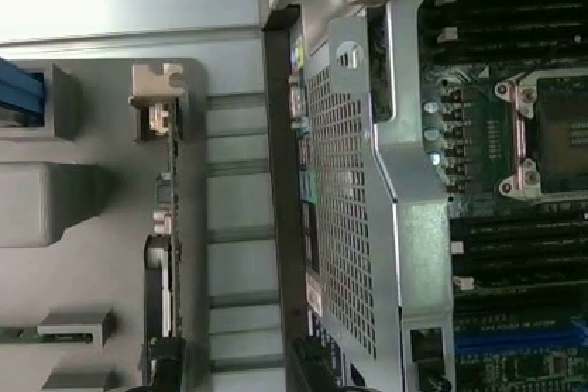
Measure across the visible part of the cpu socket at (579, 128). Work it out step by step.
Real span ≈ 7.4 cm
Edge pixels: (578, 68), (582, 198)
Apparent span = √((582 − 578)² + (198 − 68)²) = 130 px
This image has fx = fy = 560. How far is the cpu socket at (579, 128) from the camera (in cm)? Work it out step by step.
Depth = focal length × real span ÷ apparent span = 560 × 7.4 ÷ 130 = 31.9 cm
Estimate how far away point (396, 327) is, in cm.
16.9
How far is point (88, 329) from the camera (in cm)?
30.5
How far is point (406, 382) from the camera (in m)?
0.168
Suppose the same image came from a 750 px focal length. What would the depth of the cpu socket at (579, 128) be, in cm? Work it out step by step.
Depth = focal length × real span ÷ apparent span = 750 × 7.4 ÷ 130 = 42.7 cm
